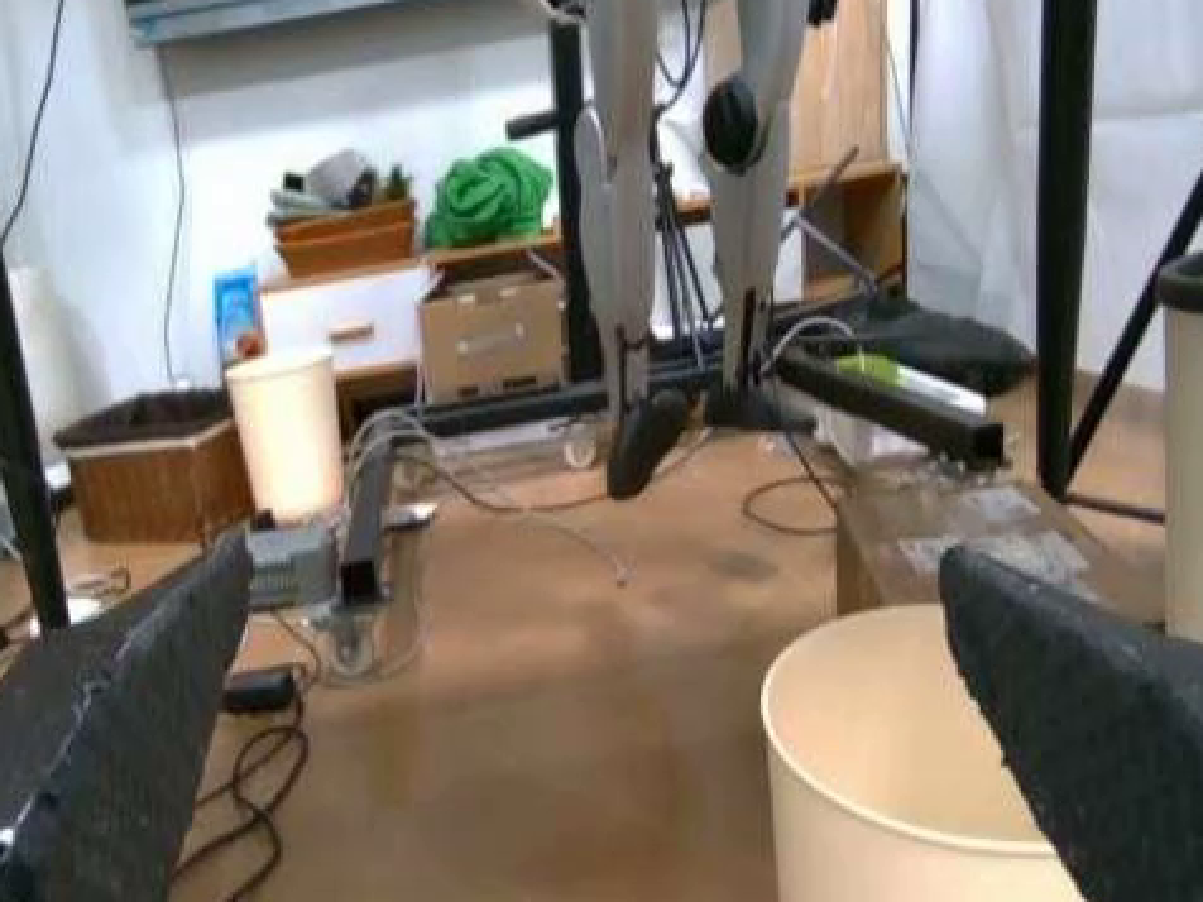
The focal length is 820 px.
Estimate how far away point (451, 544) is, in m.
1.630
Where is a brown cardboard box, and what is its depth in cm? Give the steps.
Pixel: (491, 332)
Opposite edges: (422, 345), (562, 324)
Size in pixels = √((562 - 422)² + (345 - 324)²) = 142 px
Actual size ≈ 35.5 cm
Depth = focal length · actual size / size in pixels = 820 · 35.5 / 142 = 205.0 cm
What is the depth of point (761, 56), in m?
1.096
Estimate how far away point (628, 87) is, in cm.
102.3
